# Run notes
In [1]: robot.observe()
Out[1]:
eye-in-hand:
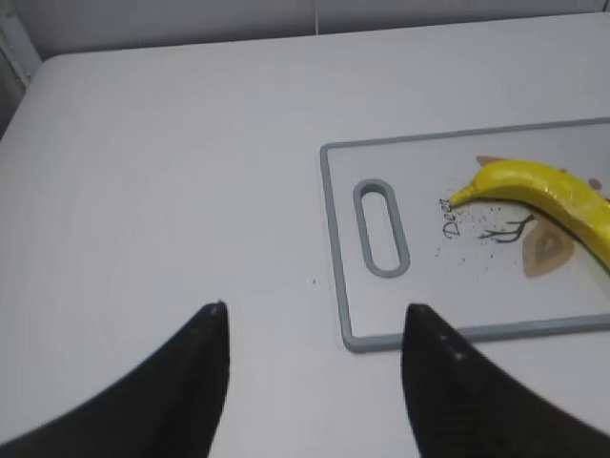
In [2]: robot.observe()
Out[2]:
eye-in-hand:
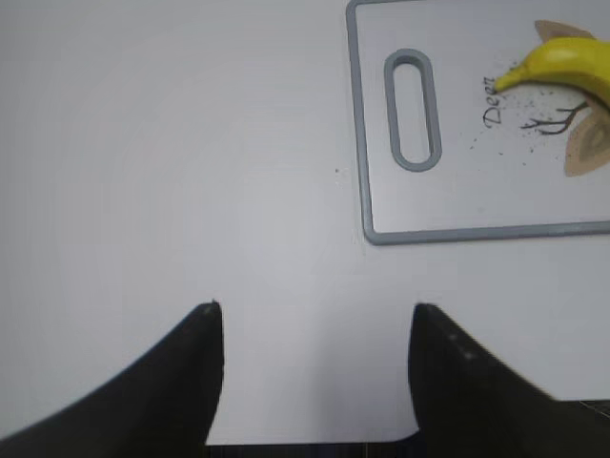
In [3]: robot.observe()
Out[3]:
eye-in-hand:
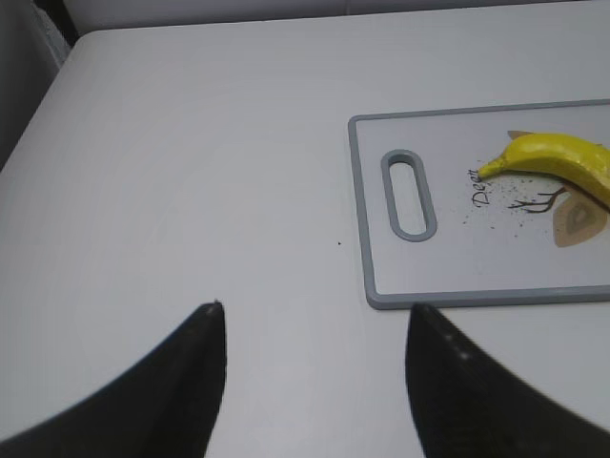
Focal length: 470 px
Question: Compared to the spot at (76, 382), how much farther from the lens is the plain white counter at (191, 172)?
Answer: about 129 mm

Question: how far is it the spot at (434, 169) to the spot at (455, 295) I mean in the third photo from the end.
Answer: about 142 mm

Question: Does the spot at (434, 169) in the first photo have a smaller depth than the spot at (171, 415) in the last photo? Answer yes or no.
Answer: no

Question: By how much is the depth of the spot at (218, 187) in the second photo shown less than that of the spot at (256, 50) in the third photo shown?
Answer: 220 mm

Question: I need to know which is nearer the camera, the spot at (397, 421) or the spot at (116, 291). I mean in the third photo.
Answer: the spot at (397, 421)

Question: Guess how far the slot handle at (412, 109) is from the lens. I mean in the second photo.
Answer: about 391 mm

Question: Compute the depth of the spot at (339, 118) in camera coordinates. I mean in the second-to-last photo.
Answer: about 396 mm

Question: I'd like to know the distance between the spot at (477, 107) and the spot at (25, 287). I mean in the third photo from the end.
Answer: about 496 mm

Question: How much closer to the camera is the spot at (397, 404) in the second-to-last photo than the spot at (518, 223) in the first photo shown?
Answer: 86 mm

